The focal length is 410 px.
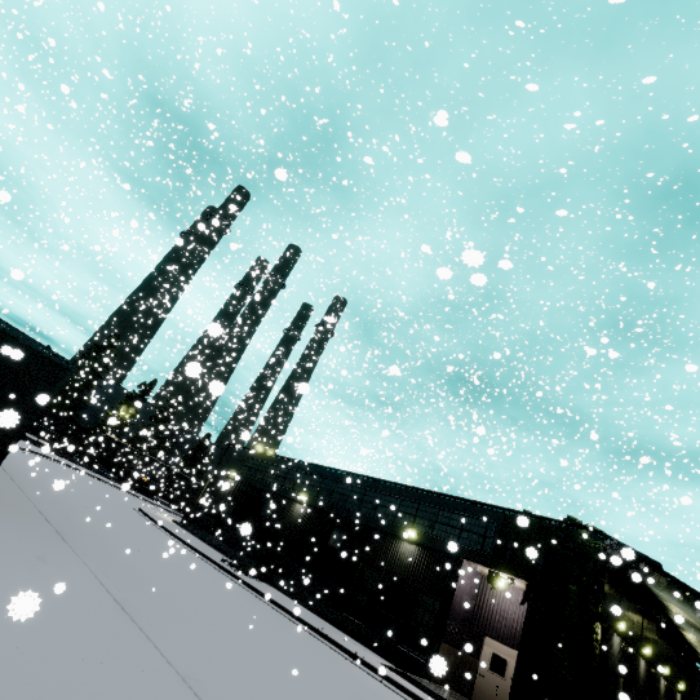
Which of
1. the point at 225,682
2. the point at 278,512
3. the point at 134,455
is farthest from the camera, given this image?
the point at 134,455

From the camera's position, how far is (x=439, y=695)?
48.7ft

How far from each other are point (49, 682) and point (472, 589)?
19.6m

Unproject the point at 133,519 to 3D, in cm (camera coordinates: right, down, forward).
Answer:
(-1358, 1070, 2499)

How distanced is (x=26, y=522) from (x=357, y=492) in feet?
60.6

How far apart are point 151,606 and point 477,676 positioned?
15.6 metres

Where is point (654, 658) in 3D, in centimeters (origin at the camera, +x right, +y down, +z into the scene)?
(1592, 1628, 2247)

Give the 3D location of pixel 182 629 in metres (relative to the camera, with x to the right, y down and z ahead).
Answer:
(-3.75, 6.27, 8.95)

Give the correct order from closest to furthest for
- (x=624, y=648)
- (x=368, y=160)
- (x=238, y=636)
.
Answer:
(x=368, y=160)
(x=238, y=636)
(x=624, y=648)

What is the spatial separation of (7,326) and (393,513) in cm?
1988

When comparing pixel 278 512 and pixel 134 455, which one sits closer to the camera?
pixel 278 512

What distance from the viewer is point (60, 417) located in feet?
169

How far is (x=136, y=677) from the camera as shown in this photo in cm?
508

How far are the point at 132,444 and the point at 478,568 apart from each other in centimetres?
6230

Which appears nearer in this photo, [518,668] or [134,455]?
[518,668]

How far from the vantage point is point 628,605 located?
19.6m

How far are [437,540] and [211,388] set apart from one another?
19337 mm

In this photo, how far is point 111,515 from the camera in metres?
21.6

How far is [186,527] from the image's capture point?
33875 millimetres

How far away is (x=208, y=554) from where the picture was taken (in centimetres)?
2423

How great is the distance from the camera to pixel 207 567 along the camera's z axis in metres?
20.8

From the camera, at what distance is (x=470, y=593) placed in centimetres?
1955

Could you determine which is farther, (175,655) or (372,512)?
(372,512)
